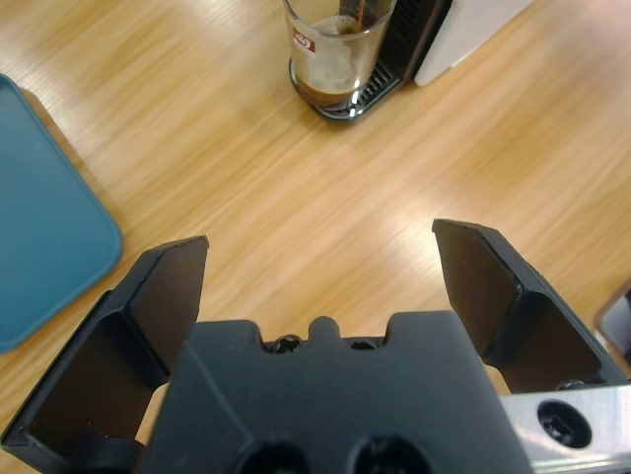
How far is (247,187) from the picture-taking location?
27.4 centimetres

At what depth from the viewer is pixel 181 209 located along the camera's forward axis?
0.887ft

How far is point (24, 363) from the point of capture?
0.26 metres

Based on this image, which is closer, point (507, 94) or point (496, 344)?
point (496, 344)

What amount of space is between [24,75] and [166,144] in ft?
0.55

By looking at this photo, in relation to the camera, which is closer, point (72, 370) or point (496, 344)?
point (72, 370)

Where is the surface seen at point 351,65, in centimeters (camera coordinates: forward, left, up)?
(20.3, -2.1, 13.2)

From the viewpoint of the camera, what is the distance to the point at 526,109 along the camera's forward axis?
286 mm

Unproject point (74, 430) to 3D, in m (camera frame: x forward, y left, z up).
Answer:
(0.059, 0.051, -0.036)

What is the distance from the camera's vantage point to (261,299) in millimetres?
267

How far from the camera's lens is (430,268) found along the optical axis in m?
0.27

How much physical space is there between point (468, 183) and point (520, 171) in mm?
53

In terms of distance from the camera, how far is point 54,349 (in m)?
0.26

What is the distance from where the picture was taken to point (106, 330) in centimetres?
7.0

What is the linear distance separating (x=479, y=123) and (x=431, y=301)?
0.586 feet

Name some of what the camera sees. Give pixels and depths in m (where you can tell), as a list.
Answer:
- upright glass (338, 50)
- coffee (330, 93): 0.233 m

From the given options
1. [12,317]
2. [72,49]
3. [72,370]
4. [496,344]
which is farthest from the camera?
[72,49]

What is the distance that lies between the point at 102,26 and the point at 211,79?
0.13m
